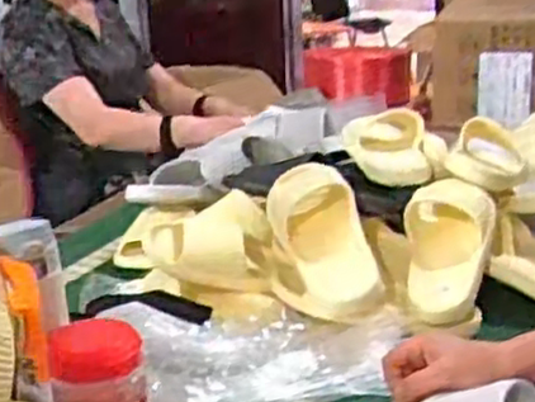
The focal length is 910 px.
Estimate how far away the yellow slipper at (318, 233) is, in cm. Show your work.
Edge pixels: (297, 165), (349, 322)
True span across the view: about 20.6 cm
Span in the image = sqrt((349 - 297)^2 + (322 - 165)^2) = 165 px
Distance from the camera = focal length * true span / span in the image = 910 * 20.6 / 165 = 113.6 cm
